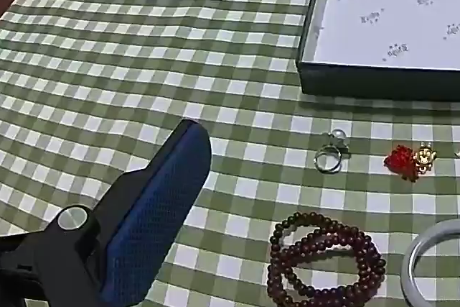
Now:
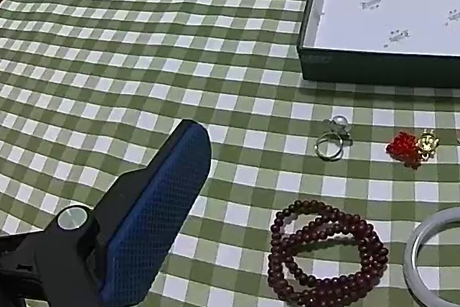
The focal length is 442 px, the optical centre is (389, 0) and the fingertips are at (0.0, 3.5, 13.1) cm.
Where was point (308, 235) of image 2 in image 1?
[307, 246]
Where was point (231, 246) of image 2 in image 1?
[232, 257]
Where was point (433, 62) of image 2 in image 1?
[431, 76]
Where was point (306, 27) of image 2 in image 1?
[306, 41]
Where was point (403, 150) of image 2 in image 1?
[401, 163]
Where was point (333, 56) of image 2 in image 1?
[332, 70]
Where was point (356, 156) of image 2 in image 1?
[354, 169]
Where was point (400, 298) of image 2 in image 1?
out of view
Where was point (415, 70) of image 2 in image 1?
[413, 83]
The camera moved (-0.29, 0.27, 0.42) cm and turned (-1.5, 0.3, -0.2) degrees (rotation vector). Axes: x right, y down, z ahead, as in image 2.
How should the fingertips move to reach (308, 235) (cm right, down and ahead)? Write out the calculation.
Same point in image 1: (307, 246)
Lens distortion: too large to triangulate
Depth by eye ≈ 22.8 cm
Right of the camera ≈ -4.7 cm
Down from the camera ≈ 13.6 cm
Offset = (right, down, depth) - fingertips = (-4.7, 13.6, 22.8) - (0.0, 3.5, 13.1) = (-4.7, 10.1, 9.7) cm
Between the fingers? no
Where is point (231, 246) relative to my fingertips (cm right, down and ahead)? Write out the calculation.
Same point in image 1: (232, 257)
Lens distortion: too large to triangulate
Depth by eye ≈ 21.7 cm
Right of the camera ≈ -9.2 cm
Down from the camera ≈ 14.3 cm
Offset = (right, down, depth) - fingertips = (-9.2, 14.3, 21.7) - (0.0, 3.5, 13.1) = (-9.2, 10.8, 8.6) cm
Between the fingers? no
